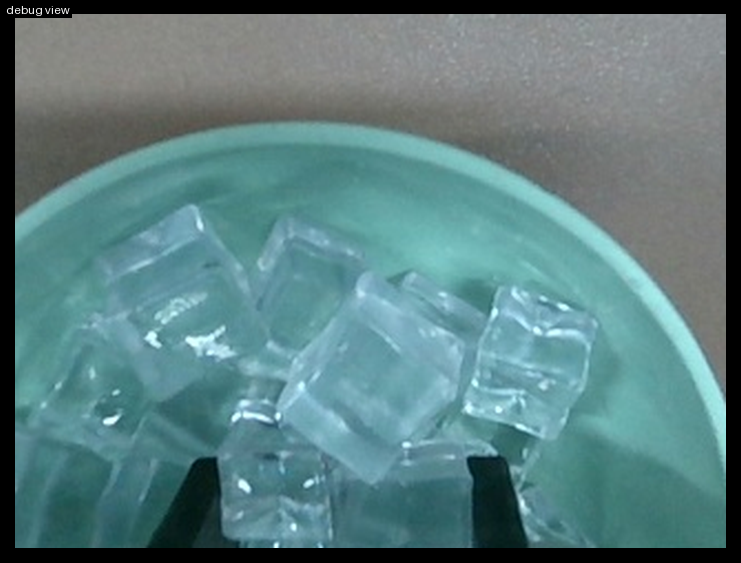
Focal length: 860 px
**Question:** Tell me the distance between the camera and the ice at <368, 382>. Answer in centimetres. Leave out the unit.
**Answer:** 15.6

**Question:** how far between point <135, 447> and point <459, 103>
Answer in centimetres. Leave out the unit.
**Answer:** 8.8

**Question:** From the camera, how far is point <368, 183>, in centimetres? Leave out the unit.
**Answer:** 14.9

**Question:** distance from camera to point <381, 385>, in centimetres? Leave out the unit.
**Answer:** 15.6

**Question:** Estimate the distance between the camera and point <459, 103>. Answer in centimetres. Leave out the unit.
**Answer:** 16.5

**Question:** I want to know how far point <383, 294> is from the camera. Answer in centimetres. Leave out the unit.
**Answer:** 15.5

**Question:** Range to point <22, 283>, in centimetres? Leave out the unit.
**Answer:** 14.1

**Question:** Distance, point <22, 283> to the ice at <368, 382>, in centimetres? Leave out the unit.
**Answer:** 6.0

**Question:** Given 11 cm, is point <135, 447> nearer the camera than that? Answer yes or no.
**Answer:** No

